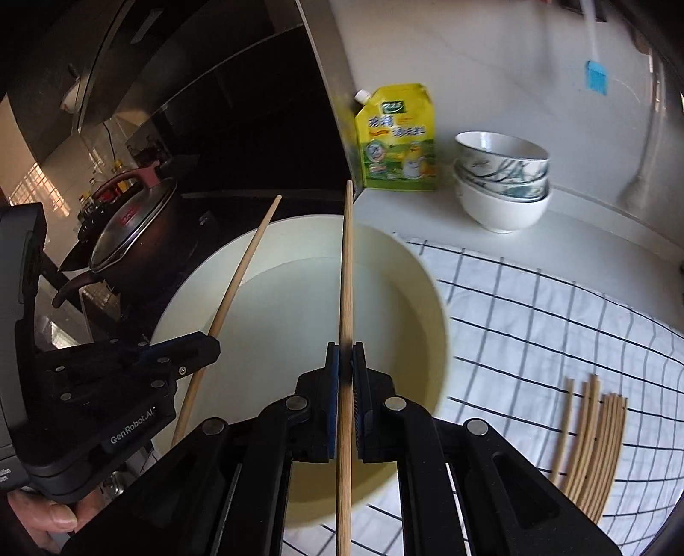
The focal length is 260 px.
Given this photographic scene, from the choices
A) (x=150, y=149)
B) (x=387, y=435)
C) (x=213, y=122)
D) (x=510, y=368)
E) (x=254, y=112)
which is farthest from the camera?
(x=150, y=149)

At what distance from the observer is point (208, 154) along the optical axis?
488mm

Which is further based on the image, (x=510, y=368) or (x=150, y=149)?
(x=150, y=149)

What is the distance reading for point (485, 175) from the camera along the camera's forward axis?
9.11 inches

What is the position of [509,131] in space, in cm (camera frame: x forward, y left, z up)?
(26.7, -23.6, 22.7)

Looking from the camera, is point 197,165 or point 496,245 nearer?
point 496,245

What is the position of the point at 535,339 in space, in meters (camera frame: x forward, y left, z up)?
(0.212, -0.195, -0.048)

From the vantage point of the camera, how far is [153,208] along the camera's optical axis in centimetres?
26.2

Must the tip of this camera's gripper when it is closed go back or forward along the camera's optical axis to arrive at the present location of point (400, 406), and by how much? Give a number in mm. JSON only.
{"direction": "back", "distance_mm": 53}

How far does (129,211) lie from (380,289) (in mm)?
352

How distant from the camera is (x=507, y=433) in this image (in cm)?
17.2

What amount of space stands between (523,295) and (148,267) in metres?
0.458

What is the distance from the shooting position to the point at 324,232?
0.280 m

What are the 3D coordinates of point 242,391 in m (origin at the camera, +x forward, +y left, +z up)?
(0.232, 0.099, -0.097)

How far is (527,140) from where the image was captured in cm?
23.6

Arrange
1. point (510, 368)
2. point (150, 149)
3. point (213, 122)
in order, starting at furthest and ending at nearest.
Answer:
point (150, 149)
point (213, 122)
point (510, 368)

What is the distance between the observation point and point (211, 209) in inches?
21.93

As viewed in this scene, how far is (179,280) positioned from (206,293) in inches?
3.30

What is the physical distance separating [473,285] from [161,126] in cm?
78.4

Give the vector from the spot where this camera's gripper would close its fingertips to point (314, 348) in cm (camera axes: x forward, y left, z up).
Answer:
(11.5, 2.9, -1.7)

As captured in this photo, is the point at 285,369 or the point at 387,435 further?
the point at 285,369

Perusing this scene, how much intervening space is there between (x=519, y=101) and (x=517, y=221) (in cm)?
18.0

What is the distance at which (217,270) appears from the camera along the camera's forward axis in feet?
0.958

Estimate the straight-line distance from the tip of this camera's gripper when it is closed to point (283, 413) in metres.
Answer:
0.060

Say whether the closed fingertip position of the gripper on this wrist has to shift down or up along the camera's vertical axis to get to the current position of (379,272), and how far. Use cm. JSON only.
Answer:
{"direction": "up", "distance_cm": 5.6}

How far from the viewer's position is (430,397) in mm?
178

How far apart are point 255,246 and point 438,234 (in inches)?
9.49
